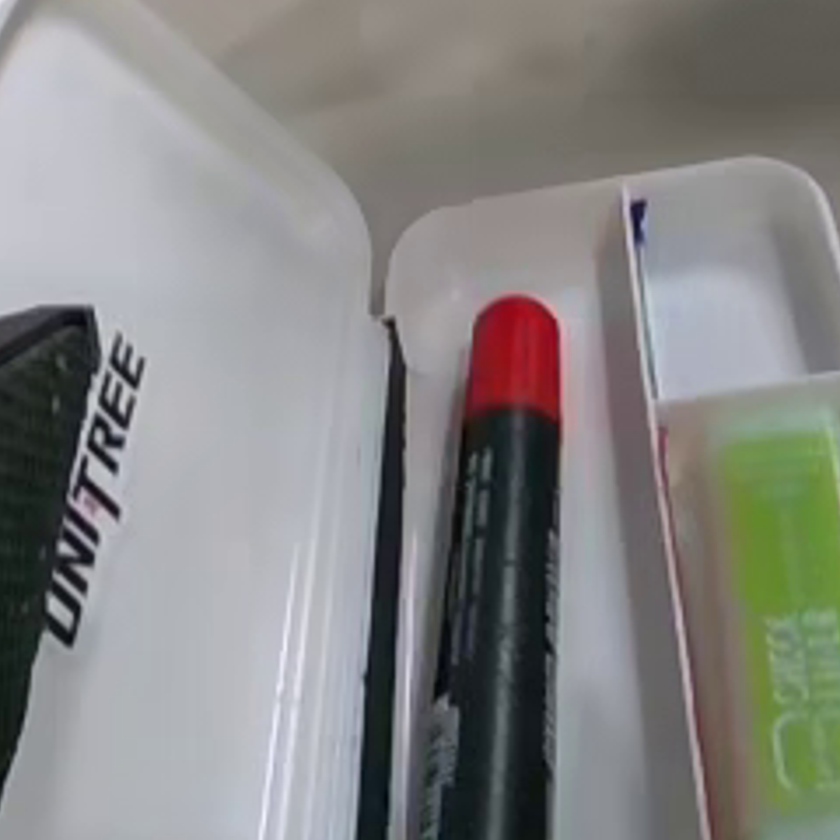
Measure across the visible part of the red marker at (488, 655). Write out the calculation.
True size ≈ 1.7 cm
Endpoints: (439, 654), (554, 657)
Size in the image = √((554 − 439)² + (657 − 654)²) = 115 px
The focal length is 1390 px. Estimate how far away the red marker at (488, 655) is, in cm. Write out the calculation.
Distance from the camera = focal length × true size / size in the image = 1390 × 1.7 / 115 = 20.5 cm
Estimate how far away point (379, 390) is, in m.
0.274
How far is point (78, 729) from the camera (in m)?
0.175
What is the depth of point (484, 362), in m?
0.255
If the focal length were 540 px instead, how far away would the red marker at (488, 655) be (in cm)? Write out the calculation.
Distance from the camera = focal length × true size / size in the image = 540 × 1.7 / 115 = 8.0 cm
